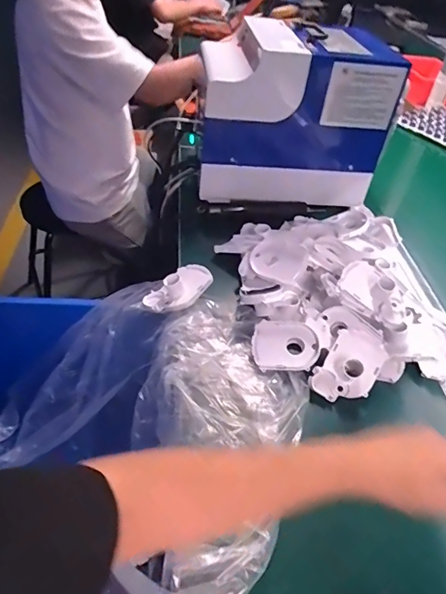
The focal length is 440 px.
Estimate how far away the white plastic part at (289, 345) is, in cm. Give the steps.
Opposite edges: (251, 345), (319, 345)
Real size ≈ 9.1 cm
Size in the image = 319 - 251 = 68 px
Depth = focal length · real size / size in the image = 440 · 9.1 / 68 = 58.9 cm
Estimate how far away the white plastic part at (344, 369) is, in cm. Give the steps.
Opposite edges: (367, 332), (329, 401)
Real size ≈ 10.3 cm
Size in the image = √((367 - 329)² + (401 - 332)²) = 79 px
Depth = focal length · real size / size in the image = 440 · 10.3 / 79 = 57.4 cm
